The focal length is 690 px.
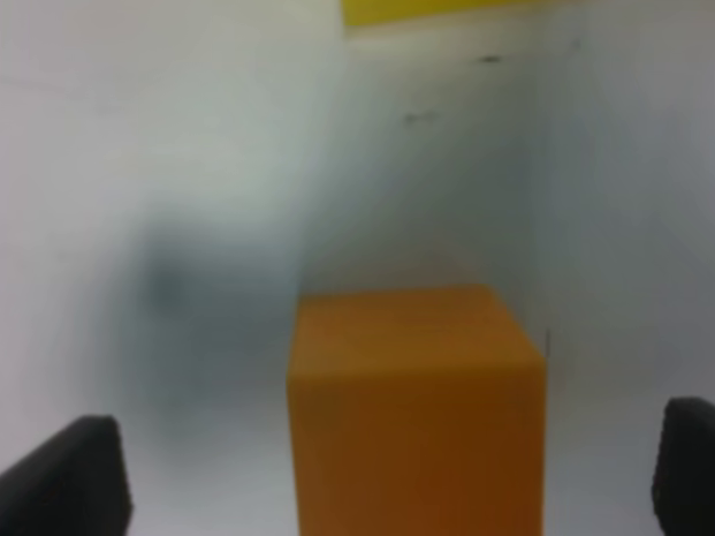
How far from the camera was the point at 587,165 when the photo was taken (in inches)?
5.40

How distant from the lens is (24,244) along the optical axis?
0.13 meters

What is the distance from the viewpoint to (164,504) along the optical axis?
149 mm

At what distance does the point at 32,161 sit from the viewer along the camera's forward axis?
13.1 cm

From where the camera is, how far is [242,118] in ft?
0.43

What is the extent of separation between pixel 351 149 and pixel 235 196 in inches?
0.95

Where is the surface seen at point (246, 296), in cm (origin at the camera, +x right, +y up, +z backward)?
(-2.2, -0.6, -13.9)

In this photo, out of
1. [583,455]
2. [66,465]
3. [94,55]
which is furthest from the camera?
[583,455]

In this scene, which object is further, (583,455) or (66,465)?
(583,455)

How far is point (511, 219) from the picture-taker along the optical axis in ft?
0.46

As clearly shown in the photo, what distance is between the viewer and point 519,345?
112mm

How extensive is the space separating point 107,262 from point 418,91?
6.8 cm

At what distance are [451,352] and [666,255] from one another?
60 mm

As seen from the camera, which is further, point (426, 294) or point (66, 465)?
point (426, 294)

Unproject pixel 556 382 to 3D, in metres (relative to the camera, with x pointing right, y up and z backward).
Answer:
(0.042, -0.024, -0.148)

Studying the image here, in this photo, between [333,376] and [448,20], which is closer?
[333,376]

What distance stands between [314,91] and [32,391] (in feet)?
0.27

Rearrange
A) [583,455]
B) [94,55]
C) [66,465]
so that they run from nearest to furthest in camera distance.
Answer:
[66,465] → [94,55] → [583,455]

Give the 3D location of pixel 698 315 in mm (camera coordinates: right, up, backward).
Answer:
(71, -10, -146)

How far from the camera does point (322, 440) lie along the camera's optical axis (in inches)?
4.14

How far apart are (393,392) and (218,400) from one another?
2.08 inches

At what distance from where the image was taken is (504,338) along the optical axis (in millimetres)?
115

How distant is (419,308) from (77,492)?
0.07 metres
